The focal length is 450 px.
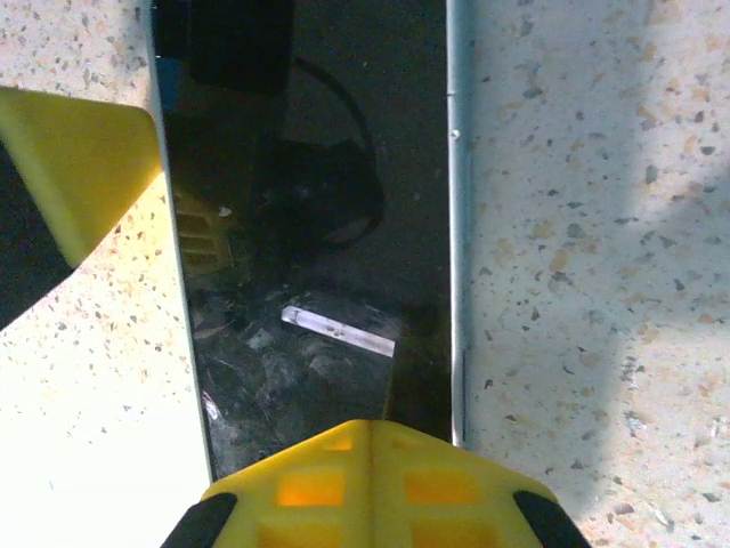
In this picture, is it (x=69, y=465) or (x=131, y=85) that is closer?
(x=131, y=85)

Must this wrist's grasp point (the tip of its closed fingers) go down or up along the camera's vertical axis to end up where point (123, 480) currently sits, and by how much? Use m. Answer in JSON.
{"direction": "down", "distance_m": 0.038}

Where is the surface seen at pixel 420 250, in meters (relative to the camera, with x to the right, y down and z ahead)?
(0.012, -0.006, 0.097)

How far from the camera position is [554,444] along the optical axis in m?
0.096

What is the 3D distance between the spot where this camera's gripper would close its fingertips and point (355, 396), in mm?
18

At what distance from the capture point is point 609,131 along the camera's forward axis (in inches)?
3.20

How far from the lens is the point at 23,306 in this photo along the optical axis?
0.282 ft

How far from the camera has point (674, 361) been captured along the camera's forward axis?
0.084 m

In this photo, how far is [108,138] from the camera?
0.317 feet

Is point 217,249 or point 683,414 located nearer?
point 683,414

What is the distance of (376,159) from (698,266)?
0.211 ft

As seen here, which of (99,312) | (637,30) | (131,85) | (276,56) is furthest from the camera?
(99,312)

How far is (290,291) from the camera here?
110 mm

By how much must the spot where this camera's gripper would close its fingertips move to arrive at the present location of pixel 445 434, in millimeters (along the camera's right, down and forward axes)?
(17, 2, 11)

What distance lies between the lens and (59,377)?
16.2 centimetres

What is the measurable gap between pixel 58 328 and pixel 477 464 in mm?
154

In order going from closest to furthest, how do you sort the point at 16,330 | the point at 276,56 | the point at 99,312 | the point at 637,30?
the point at 637,30 → the point at 276,56 → the point at 99,312 → the point at 16,330

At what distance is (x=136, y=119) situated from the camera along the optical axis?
10.5 cm

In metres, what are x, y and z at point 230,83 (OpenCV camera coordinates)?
(-0.032, -0.046, 0.105)

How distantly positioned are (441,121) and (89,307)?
12.9 centimetres

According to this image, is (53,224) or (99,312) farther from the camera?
(99,312)

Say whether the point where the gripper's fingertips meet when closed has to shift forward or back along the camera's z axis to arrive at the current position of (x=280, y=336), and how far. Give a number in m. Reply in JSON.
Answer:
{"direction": "forward", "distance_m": 0.022}

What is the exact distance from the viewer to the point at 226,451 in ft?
0.436

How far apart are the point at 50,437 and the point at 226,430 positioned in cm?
9.4

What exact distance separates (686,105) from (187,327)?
0.417 ft

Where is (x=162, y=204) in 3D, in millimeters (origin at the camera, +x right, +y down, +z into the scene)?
(-58, -21, 127)

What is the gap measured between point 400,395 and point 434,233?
3.9cm
